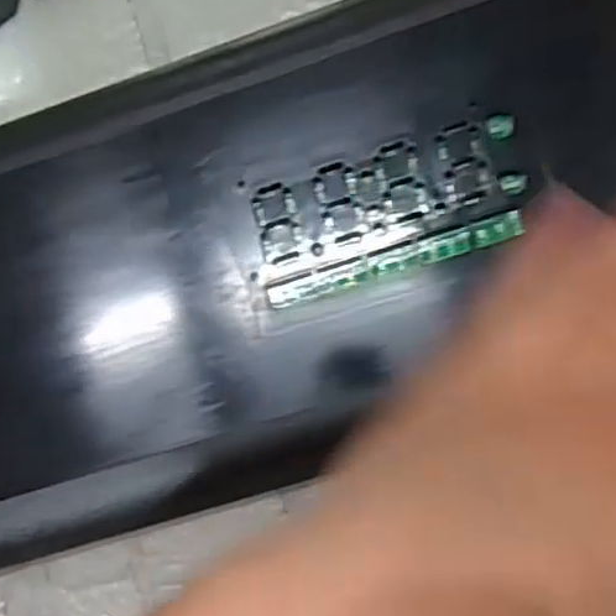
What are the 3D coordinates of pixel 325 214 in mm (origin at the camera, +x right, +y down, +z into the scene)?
(5, -28, 236)

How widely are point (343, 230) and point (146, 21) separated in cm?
12.8

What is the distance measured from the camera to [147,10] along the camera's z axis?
0.30 metres

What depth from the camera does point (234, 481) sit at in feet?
0.79

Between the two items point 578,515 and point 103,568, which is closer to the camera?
point 578,515

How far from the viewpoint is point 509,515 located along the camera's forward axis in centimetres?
18.2

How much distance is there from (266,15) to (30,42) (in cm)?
9.3

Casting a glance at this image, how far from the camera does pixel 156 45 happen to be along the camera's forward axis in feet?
0.97

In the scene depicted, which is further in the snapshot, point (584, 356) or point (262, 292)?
point (262, 292)

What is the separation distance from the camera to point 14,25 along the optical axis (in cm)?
30.1

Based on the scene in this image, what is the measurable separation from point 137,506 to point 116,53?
0.17 meters

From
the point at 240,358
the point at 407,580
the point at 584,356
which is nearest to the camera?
the point at 407,580

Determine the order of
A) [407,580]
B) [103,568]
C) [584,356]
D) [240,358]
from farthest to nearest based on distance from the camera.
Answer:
1. [103,568]
2. [240,358]
3. [584,356]
4. [407,580]

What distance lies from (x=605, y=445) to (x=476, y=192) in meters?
0.08

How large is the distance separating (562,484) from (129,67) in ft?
0.70

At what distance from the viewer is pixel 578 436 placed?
0.19m

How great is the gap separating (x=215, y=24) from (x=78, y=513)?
0.18 meters

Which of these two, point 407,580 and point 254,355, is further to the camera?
point 254,355

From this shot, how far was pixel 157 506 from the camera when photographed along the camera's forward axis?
0.768ft

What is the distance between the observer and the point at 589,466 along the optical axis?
0.607ft

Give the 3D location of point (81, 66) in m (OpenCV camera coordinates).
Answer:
(-0.088, -0.093, 0.295)

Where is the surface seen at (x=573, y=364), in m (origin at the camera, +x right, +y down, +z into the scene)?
(0.066, 0.014, 0.202)

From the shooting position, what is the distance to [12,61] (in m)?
0.30
